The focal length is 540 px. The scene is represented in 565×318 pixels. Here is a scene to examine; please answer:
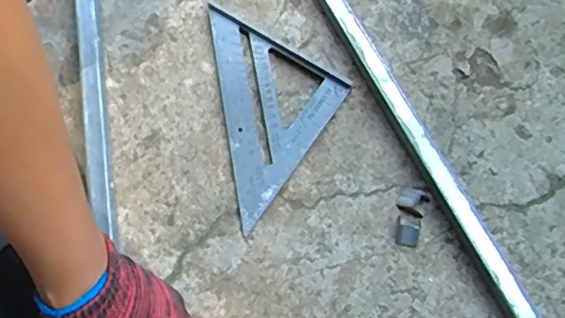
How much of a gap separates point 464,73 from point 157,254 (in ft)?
1.145

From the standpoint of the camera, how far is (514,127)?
0.523 meters

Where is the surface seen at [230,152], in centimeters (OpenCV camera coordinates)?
(-5.0, -0.6, 52.8)

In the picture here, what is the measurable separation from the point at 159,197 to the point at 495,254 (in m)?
0.305

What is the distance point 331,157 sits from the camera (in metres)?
0.524

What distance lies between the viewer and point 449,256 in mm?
485

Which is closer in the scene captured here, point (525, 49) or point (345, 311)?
point (345, 311)

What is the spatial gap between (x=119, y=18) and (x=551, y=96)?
1.487 feet

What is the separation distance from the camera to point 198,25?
583mm

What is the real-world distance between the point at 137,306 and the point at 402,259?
0.231 meters

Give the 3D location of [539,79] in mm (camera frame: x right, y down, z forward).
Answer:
(256, -79, 541)

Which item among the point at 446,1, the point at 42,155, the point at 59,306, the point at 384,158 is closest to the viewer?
the point at 42,155

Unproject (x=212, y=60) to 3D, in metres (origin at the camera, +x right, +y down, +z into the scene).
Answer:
(-0.073, -0.102, 0.565)

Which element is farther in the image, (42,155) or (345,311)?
(345,311)

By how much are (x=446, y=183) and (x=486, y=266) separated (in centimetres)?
7.8

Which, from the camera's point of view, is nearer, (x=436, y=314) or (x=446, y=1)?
(x=436, y=314)

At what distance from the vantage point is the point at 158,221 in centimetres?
50.8

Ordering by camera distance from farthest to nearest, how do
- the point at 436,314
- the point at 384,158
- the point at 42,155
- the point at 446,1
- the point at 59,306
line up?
1. the point at 446,1
2. the point at 384,158
3. the point at 436,314
4. the point at 59,306
5. the point at 42,155

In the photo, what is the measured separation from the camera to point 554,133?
520 mm

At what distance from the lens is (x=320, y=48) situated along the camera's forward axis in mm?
565

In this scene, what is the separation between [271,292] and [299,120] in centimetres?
16.7

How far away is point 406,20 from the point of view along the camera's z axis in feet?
1.879

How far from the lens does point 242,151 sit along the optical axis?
1.723 ft
